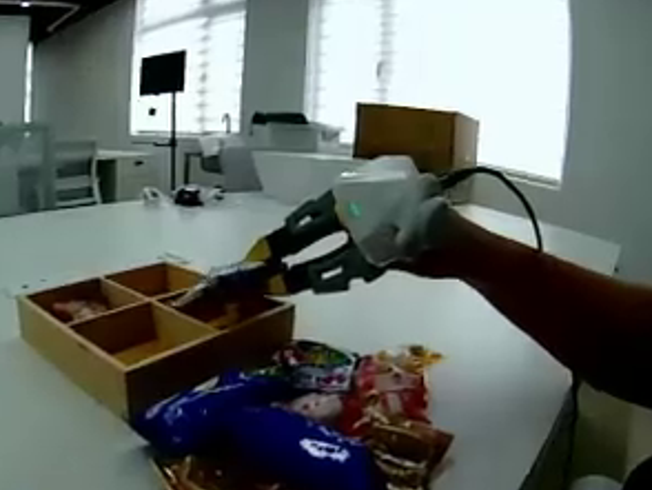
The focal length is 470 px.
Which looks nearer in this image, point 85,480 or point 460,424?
point 85,480

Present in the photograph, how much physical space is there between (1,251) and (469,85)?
2.423 meters

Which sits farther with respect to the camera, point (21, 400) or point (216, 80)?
point (216, 80)

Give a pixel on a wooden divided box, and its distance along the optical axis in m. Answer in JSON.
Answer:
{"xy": [85, 349], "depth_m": 0.319}

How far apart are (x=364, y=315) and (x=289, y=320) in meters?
0.148

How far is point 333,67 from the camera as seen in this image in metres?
2.978

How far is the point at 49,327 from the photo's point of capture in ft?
1.152

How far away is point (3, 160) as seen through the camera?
115.1cm

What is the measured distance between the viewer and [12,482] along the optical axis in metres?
0.211

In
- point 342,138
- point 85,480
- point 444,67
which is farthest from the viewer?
point 342,138

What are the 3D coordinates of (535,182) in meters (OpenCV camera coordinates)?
(1.104, -0.344, 2.253)

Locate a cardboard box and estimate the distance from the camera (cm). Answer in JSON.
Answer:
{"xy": [415, 136], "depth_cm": 187.5}

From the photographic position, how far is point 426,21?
99.12 inches

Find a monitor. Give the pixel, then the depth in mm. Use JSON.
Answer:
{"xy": [163, 76], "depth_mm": 3471}

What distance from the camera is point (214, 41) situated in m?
3.592

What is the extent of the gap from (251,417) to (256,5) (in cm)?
355.5

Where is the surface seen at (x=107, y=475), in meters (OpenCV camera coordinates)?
(-0.133, 0.144, 0.241)

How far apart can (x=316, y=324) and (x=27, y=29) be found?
5.874m

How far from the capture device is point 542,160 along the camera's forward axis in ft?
7.406

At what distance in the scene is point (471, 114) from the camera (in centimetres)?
246.5
